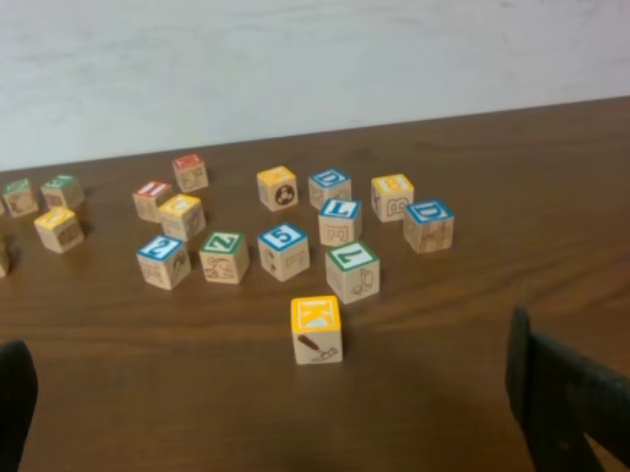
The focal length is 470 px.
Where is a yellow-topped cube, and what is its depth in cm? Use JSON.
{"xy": [314, 311], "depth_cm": 29.8}
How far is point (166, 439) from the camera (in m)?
0.27
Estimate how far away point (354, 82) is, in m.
0.58
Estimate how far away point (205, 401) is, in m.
0.29
